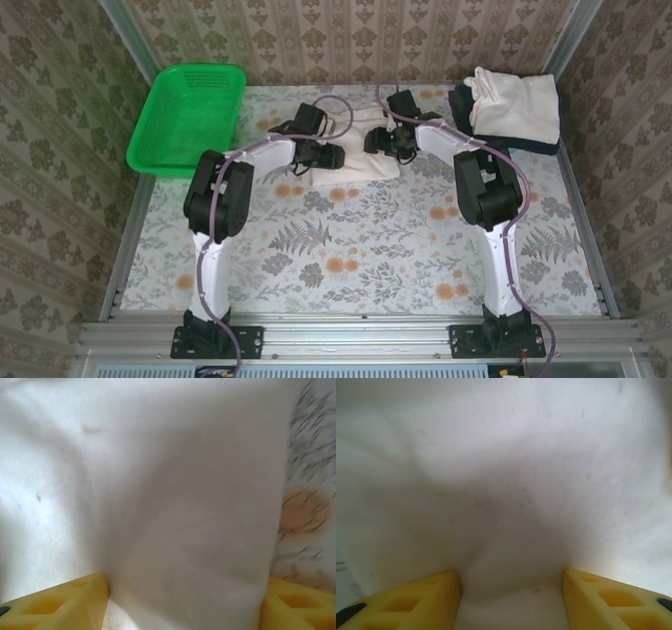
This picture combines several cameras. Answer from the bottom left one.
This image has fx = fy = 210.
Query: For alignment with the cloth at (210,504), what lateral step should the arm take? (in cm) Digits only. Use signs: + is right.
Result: 1.8
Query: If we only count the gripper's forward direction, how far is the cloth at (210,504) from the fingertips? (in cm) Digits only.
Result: 1.8
